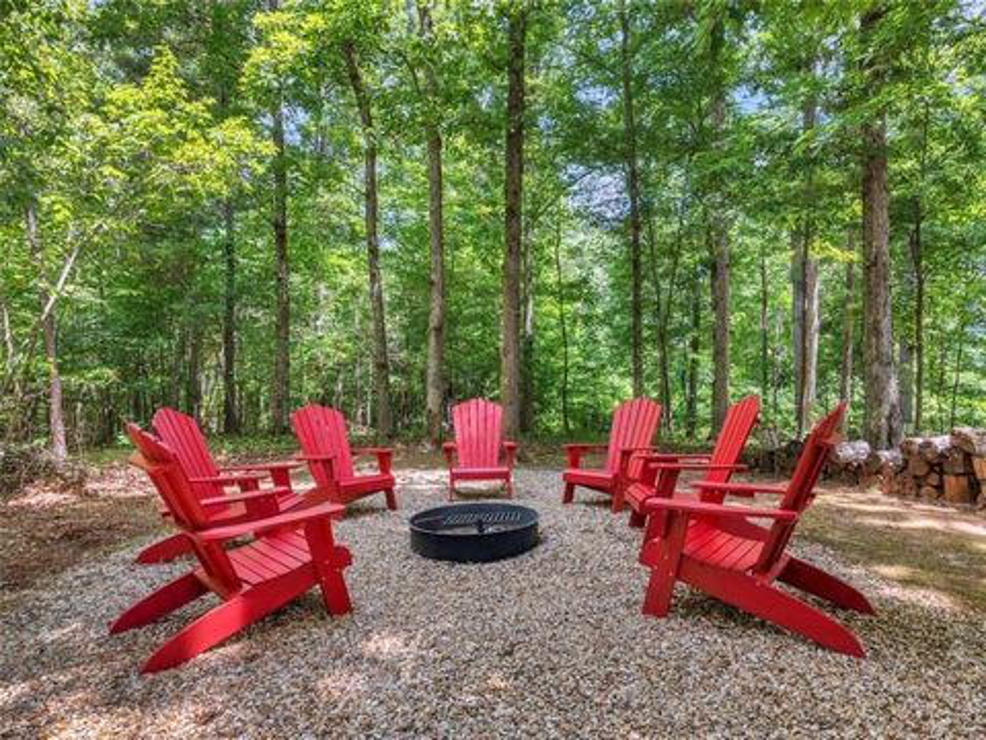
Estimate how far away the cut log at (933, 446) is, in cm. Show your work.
Opposite edges: (920, 447), (951, 447)
True size ≈ 27.9 cm
Size in pixels = 951 − 920 = 31 px
Focal length ≈ 550 px
Distance from the camera = focal length × true size / size in pixels = 550 × 27.9 / 31 = 495.0 cm
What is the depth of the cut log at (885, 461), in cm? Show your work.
Opposite edges: (863, 463), (903, 460)
True size ≈ 38.2 cm
Size in pixels = √((903 − 863)² + (463 − 460)²) = 40 px
Distance from the camera = focal length × true size / size in pixels = 550 × 38.2 / 40 = 525.2 cm
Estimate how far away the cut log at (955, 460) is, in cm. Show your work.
Opposite edges: (941, 461), (971, 461)
True size ≈ 25.8 cm
Size in pixels = 971 − 941 = 30 px
Distance from the camera = focal length × true size / size in pixels = 550 × 25.8 / 30 = 473.0 cm
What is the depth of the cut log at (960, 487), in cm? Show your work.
Opposite edges: (942, 492), (974, 492)
True size ≈ 26.9 cm
Size in pixels = 974 − 942 = 32 px
Distance from the camera = focal length × true size / size in pixels = 550 × 26.9 / 32 = 462.3 cm
